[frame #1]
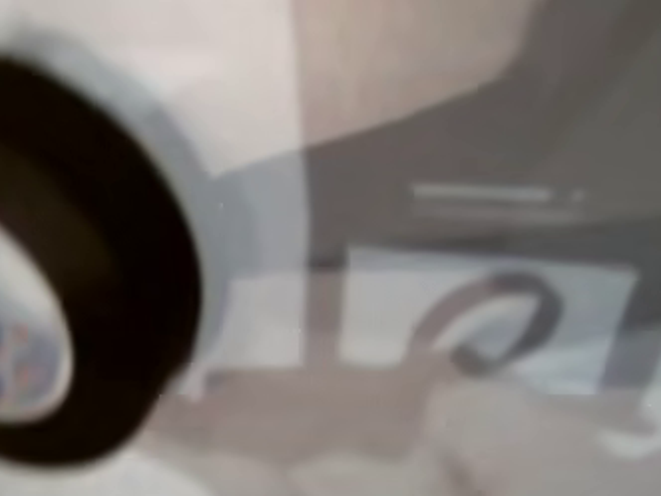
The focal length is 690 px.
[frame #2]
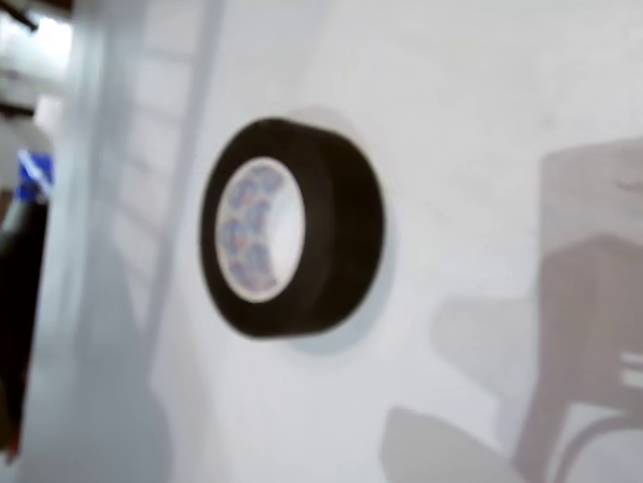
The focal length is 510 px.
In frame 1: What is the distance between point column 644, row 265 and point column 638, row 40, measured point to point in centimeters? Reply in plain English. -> Taking depth into account, point column 644, row 265 and point column 638, row 40 are 3.5 centimetres apart.
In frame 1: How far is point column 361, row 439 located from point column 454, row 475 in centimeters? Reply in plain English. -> The distance of point column 361, row 439 from point column 454, row 475 is about 2.1 centimetres.
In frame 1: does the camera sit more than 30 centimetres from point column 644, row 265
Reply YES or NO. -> NO.
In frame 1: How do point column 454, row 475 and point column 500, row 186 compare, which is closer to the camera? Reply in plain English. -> Between point column 454, row 475 and point column 500, row 186, the one closer to the camera is point column 500, row 186.
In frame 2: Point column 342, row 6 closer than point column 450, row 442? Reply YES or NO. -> NO.
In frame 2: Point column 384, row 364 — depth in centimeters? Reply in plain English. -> Looking through the camera, point column 384, row 364 is about 13.9 centimetres away.
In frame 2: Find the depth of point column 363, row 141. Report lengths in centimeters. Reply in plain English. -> From where the picture was taken, point column 363, row 141 is about 14.5 centimetres away.
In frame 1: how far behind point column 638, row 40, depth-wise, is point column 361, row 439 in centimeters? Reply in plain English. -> Subtracting the depth of point column 638, row 40 from that of point column 361, row 439 gives 5.5 centimetres.
